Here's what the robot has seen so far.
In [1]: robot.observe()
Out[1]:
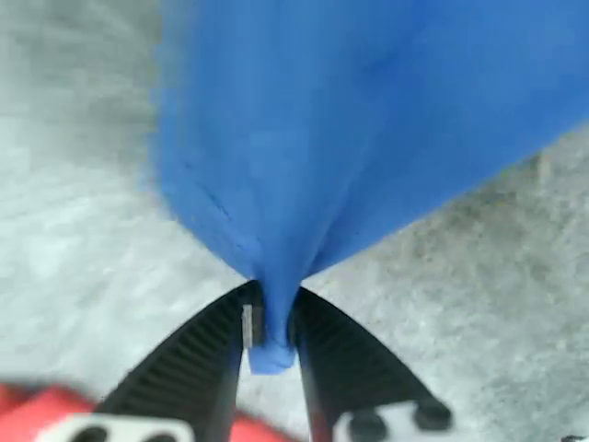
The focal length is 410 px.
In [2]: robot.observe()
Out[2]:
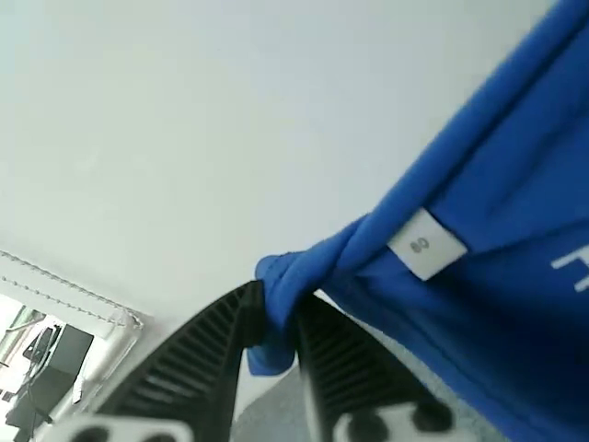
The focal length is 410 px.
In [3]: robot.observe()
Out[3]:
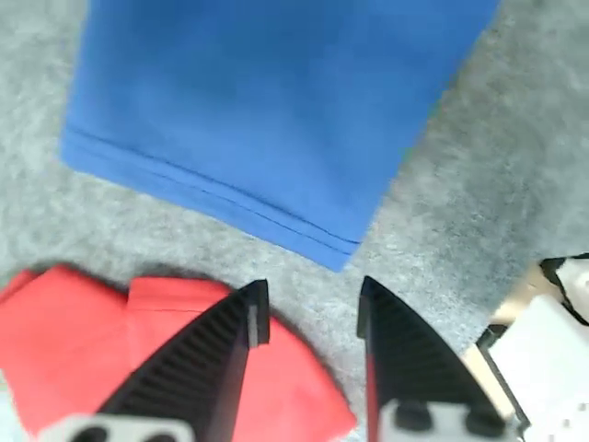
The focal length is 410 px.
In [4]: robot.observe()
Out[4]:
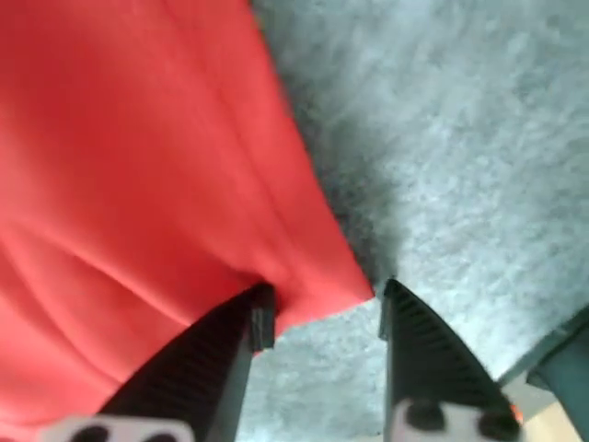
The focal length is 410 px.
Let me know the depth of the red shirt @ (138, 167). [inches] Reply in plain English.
3.5in or so.
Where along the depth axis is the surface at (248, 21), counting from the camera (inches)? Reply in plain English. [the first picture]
Roughly 3.8in from the viewpoint.
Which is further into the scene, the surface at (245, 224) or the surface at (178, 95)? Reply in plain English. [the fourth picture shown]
That would be the surface at (245, 224).
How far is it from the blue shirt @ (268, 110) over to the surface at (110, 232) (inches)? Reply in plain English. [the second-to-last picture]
approx 4.2in
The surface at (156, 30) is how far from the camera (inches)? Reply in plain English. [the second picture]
I'd say 17.9in.
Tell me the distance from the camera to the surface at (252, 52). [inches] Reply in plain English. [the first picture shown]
The depth is 4.0in.
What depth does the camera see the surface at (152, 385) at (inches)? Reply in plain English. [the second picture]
That's 3.5in.
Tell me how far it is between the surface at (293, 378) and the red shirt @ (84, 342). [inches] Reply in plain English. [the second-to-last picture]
Roughly 4.5in.
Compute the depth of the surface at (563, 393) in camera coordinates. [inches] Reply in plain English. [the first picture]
Somewhere near 8.0in.
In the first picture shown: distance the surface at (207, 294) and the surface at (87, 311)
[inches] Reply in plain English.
About 1.7in.
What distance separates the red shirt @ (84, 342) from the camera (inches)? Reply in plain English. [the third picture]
About 8.7in.
